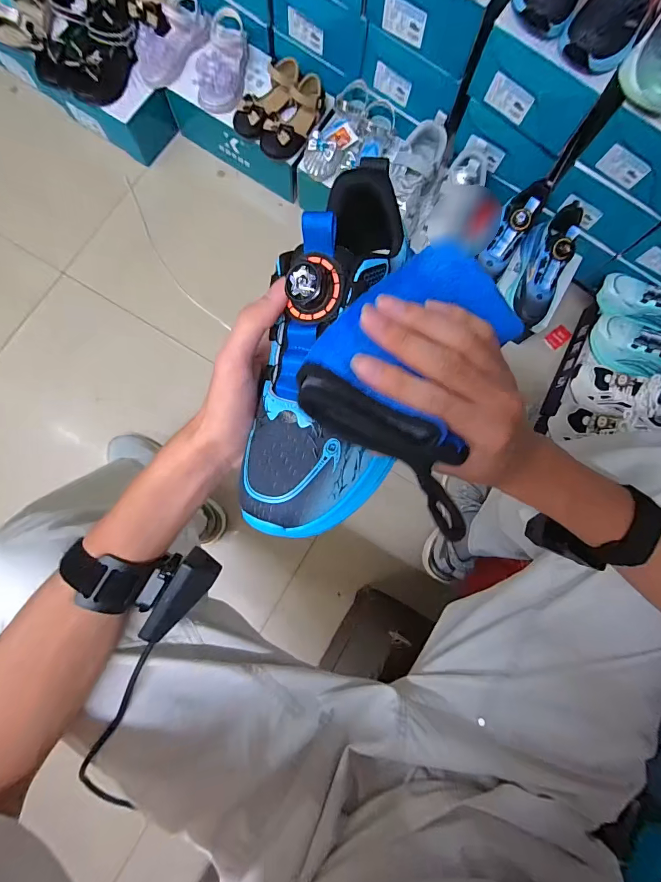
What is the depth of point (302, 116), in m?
0.784
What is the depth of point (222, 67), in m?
0.771
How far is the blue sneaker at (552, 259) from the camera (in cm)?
81.2
